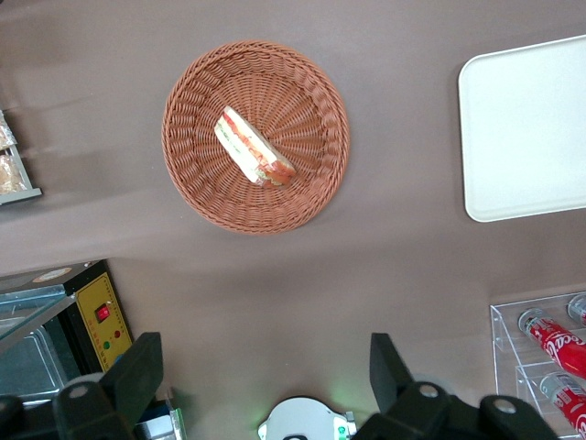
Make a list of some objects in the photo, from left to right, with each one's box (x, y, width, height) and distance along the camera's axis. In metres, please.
- packaged bread: [0, 110, 16, 40], 0.597 m
- packaged bread: [0, 154, 27, 41], 0.617 m
- gray metal rack: [0, 145, 42, 60], 0.618 m
- clear plastic container: [0, 327, 68, 78], 0.599 m
- brown wicker basket: [162, 41, 187, 194], 0.573 m
- wrapped sandwich: [214, 106, 82, 81], 0.573 m
- white tray: [459, 36, 127, 186], 0.559 m
- clear plastic container: [491, 292, 95, 146], 0.660 m
- red soda bottle: [518, 308, 68, 71], 0.543 m

